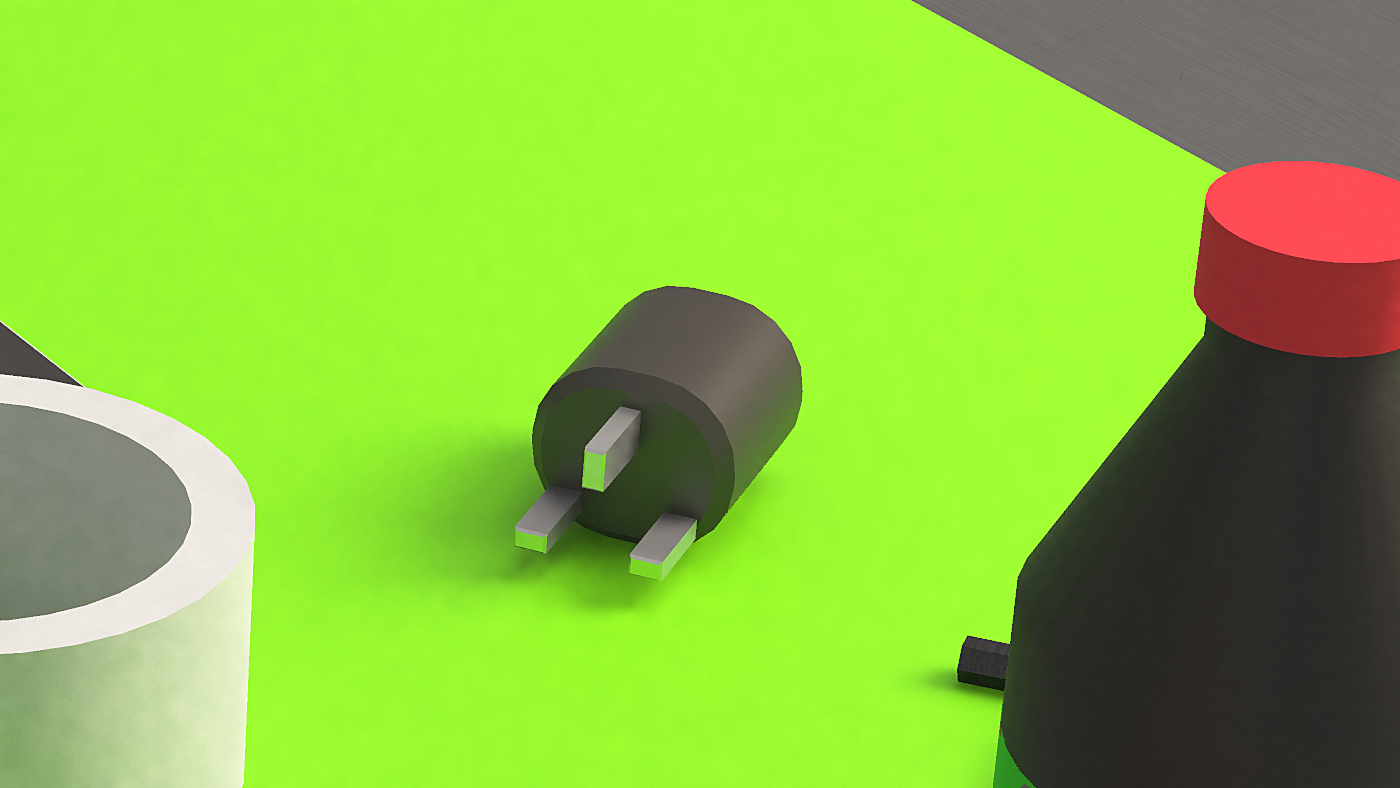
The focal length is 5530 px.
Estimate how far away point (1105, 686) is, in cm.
69.8
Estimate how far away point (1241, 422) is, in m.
0.69
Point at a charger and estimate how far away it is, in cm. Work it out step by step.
Location: (662, 424)
Endpoints: (580, 524), (753, 305)
Span in the image = sqrt((753 - 580)^2 + (524 - 305)^2) = 279 px
Real span ≈ 5.3 cm
Depth = focal length * real span / span in the image = 5530 * 5.3 / 279 = 105.1 cm
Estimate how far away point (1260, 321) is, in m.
0.69
